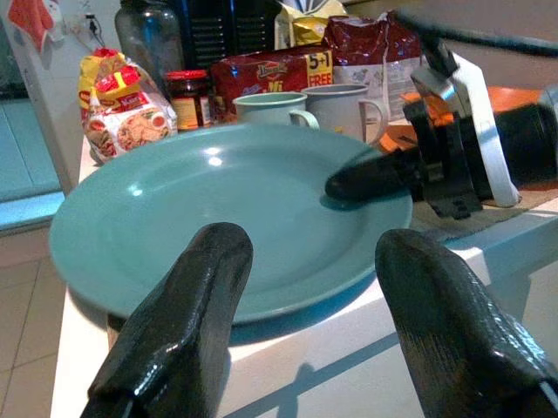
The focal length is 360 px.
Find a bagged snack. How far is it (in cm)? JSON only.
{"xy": [297, 69], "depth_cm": 51.4}
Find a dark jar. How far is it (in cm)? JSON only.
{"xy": [188, 86], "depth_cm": 50.7}
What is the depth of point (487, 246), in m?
0.23
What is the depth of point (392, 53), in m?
0.56
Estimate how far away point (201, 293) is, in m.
0.07
